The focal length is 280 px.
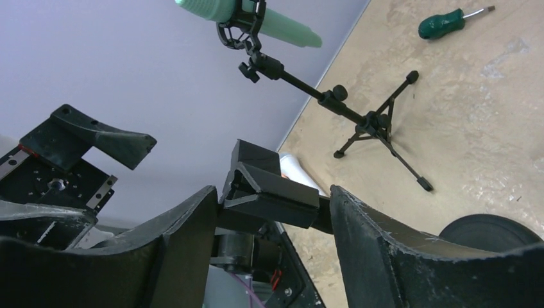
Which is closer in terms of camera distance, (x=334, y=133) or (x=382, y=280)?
(x=382, y=280)

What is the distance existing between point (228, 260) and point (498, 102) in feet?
1.488

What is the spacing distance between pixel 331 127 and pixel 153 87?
40.3 centimetres

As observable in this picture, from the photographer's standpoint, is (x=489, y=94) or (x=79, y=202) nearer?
(x=79, y=202)

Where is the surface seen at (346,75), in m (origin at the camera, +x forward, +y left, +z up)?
(0.602, -0.149, 0.178)

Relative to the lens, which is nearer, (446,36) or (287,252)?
(446,36)

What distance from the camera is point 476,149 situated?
34.5cm

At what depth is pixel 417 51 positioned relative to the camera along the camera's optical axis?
0.468 meters

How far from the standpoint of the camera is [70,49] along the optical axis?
0.535 metres

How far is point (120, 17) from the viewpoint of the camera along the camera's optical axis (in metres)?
0.538

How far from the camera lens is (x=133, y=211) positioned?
2.469 ft

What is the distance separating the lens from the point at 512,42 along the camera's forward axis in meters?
0.352

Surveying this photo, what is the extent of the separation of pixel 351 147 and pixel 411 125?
117 mm

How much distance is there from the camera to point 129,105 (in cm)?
62.0

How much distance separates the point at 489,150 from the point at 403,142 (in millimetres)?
118

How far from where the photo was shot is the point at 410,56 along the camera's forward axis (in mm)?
476

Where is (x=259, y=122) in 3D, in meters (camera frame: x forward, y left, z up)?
(0.747, 0.047, 0.093)

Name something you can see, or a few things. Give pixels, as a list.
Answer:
- black clip (273,186)
